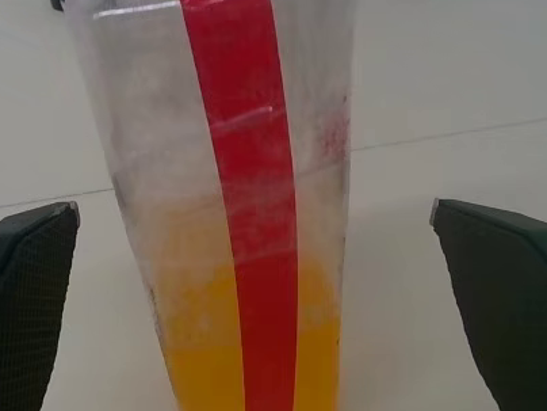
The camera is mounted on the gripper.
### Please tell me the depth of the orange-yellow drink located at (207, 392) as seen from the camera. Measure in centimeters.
Close to 12.5 cm.

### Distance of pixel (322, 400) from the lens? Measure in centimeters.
I'd say 13.6 cm.

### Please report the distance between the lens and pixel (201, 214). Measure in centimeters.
Somewhere near 9.6 cm.

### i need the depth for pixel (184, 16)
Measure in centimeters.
I'd estimate 7.7 cm.

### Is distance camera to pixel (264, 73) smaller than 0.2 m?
yes

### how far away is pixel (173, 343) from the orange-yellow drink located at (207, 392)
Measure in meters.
Straight line: 0.017 m.

